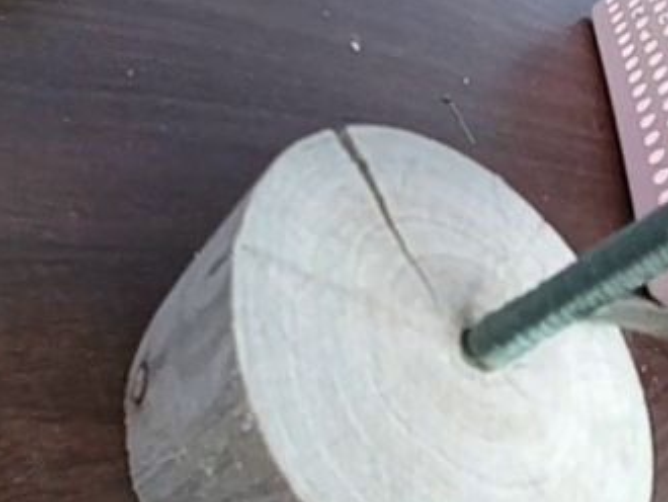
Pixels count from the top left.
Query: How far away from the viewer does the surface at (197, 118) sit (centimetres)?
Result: Approximately 17.4 cm.
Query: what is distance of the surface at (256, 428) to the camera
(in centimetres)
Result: 8.2 cm.
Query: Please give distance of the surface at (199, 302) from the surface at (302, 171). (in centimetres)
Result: I get 2.6 cm.
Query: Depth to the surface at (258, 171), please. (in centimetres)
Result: About 17.6 cm.
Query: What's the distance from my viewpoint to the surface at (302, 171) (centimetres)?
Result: Maybe 10.7 cm.
